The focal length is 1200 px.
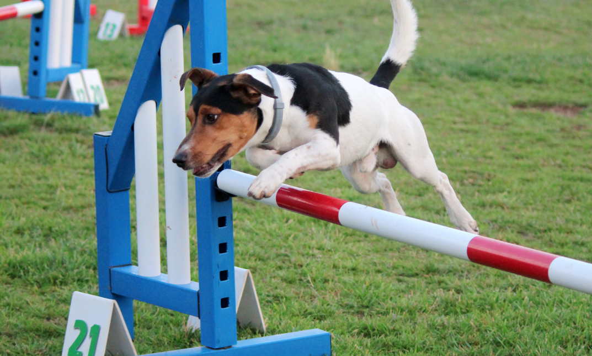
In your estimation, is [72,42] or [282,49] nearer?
[72,42]

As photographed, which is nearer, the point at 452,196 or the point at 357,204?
the point at 357,204

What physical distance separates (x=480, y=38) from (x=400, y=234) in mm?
16342

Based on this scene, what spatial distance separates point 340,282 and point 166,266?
1103mm

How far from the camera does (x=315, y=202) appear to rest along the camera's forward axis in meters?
4.12

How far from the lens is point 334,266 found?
7289mm

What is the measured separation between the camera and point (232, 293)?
16.1 ft

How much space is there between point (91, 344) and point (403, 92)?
999cm

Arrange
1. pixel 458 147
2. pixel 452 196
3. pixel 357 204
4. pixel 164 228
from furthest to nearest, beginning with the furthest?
pixel 458 147 > pixel 164 228 > pixel 452 196 > pixel 357 204

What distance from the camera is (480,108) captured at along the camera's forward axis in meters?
13.5

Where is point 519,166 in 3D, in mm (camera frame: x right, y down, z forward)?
(1967, -104, 10531)

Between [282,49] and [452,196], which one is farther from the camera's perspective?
[282,49]

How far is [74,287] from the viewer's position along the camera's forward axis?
260 inches

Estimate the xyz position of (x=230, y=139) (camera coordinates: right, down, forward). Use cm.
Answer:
(-22, -13, 397)

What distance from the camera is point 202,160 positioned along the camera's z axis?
389 centimetres

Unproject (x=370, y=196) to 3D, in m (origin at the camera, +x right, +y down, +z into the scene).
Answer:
(0.60, 0.15, 9.58)

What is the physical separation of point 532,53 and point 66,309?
12.4m

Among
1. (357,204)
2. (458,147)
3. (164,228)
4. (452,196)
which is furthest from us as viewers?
(458,147)

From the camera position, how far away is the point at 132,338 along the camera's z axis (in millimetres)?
5762

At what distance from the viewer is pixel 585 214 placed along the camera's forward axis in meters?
8.67

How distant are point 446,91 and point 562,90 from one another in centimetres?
143

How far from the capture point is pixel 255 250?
7.61 metres

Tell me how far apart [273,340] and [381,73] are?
1.43 m
